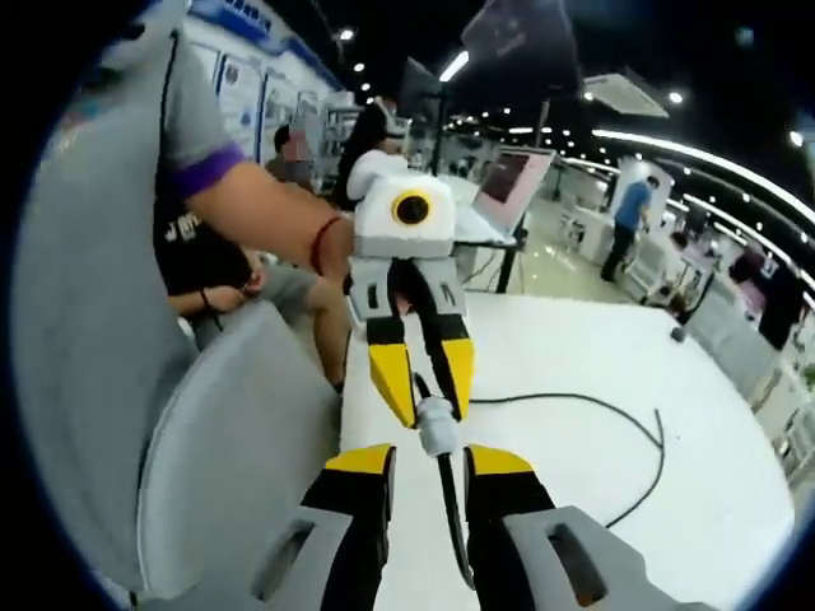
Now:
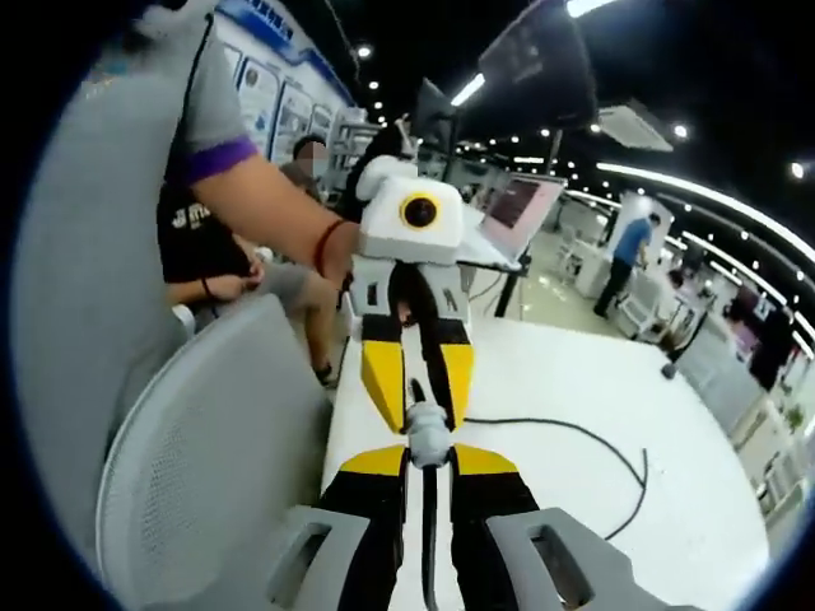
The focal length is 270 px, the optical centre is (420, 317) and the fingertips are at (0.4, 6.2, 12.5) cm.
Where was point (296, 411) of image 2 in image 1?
[307, 413]
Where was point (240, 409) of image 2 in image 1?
[252, 418]
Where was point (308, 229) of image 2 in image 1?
[302, 233]
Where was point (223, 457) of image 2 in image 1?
[242, 464]
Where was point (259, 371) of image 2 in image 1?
[266, 380]
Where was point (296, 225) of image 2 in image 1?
[289, 230]
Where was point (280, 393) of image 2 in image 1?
[289, 399]
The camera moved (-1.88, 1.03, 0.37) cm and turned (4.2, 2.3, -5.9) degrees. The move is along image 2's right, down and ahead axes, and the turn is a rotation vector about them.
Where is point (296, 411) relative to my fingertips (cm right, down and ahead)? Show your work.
Same point in image 1: (307, 413)
Lens distortion: noticeable, but triangulation still works here
Without the rotation = (307, 413) rotated by (-4.2, -2.3, 5.9) degrees = (280, 425)
Disparity in x = 280 - 296 = -16 px
Pixels from centre = 280 - 420 = -140 px
Depth = (focal length * move right - pixels from centre * move ahead) / disparity = (270 * (-1.88) - (-140) * 0.37) / (-16) = (-507.6 - (-51.8)) / (-16) = -455.8 / (-16) = 28.5 cm
Right of the camera ~ -14.9 cm
Down from the camera ~ 11.2 cm
Offset = (right, down, depth) - fingertips = (-14.9, 11.2, 28.5) - (0.4, 6.2, 12.5) = (-15.3, 5.0, 16.0) cm
Is that point where the fingertips would close? no
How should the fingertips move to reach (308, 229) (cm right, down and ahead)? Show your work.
Same point in image 1: (302, 233)
Lens distortion: too large to triangulate
Estimated depth ~ 27.2 cm
Right of the camera ~ -12.5 cm
Down from the camera ~ -9.9 cm
Offset = (right, down, depth) - fingertips = (-12.5, -9.9, 27.2) - (0.4, 6.2, 12.5) = (-12.9, -16.1, 14.7) cm
Is that point where the fingertips would close? no
